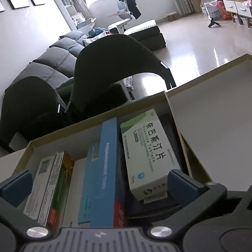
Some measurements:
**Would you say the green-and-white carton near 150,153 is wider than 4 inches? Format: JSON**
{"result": false}

